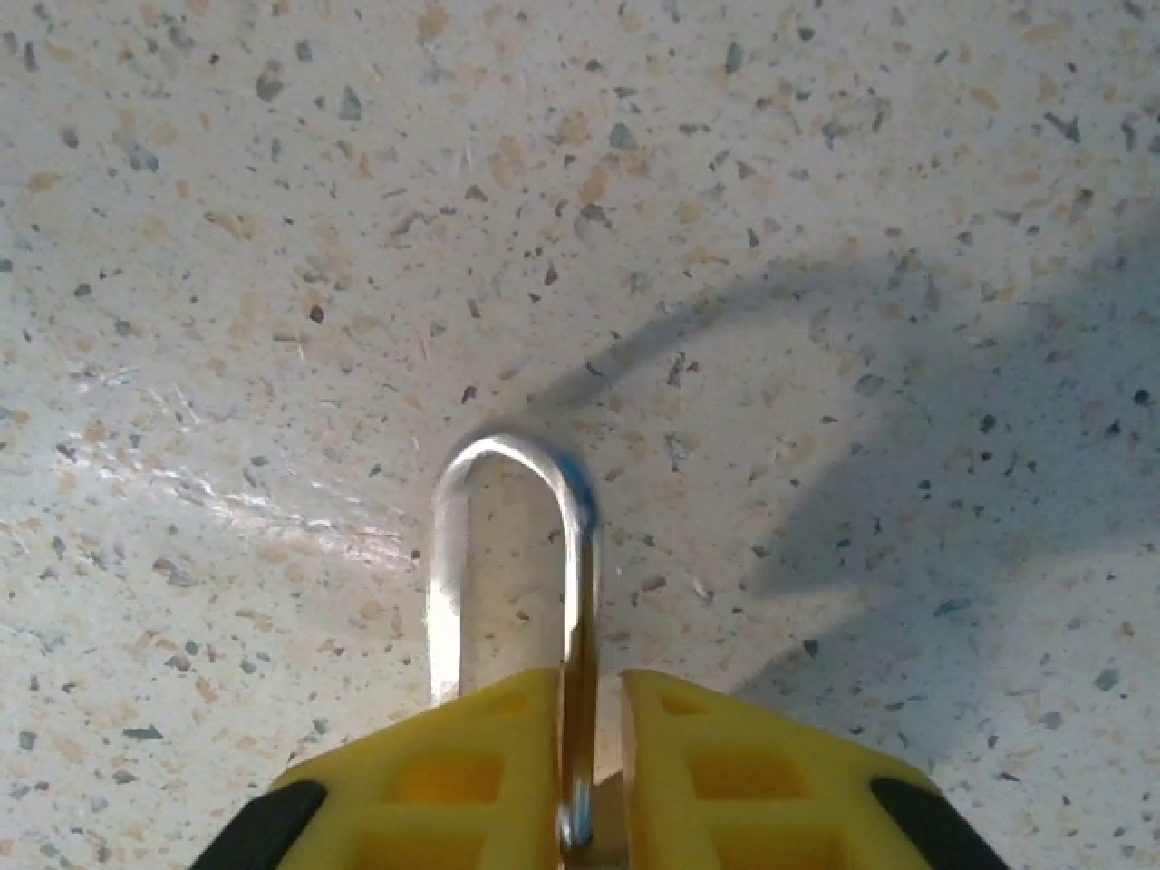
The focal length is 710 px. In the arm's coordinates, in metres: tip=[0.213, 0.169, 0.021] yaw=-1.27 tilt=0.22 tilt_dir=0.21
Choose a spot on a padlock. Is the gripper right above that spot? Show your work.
Padlock: pixel (577, 526)
Spot straight below the gripper: (592, 680)
Offset right in the picture ≈ -0.002 m
Offset up in the picture ≈ 0.021 m
Picture right, in the arm's axes = (cos(yaw), sin(yaw)) = (cos(-1.27), sin(-1.27)) = (0.296, -0.955)
Picture up, in the arm's axes = (-sin(yaw), cos(yaw)) = (0.955, 0.296)
Move = offset right × picture right + offset up × picture up = -0.002 × (0.296, -0.955) + 0.021 × (0.955, 0.296) = (0.019, 0.008) m
Goal = tip + move = (0.213, 0.169) + (0.019, 0.008) = (0.232, 0.177) m
Distance to move = √(0.019² + 0.008²) = 0.021 m
Lined up (within 0.02 m)? 0.021 ≥ 0.02, so no
